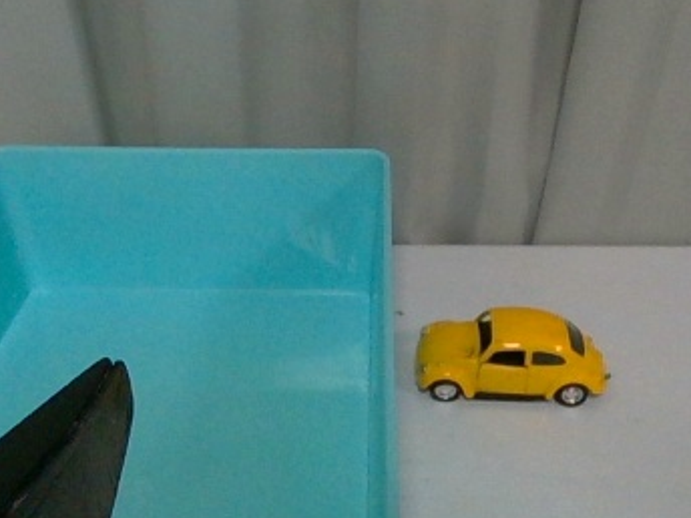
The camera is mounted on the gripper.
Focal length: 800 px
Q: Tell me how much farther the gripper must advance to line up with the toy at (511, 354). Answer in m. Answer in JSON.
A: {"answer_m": 0.251}
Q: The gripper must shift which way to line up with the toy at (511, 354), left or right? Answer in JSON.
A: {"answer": "right"}
